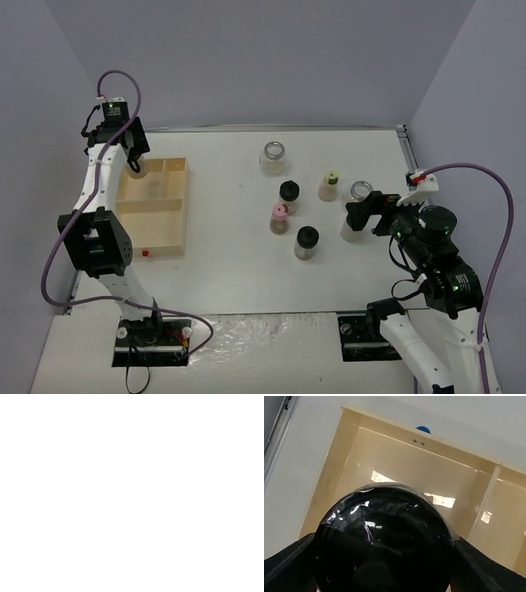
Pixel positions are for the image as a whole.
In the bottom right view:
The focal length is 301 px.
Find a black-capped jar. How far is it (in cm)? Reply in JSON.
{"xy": [382, 556], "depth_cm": 11.4}
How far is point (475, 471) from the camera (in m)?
0.330
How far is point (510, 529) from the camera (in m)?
0.333
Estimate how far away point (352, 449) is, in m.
0.338
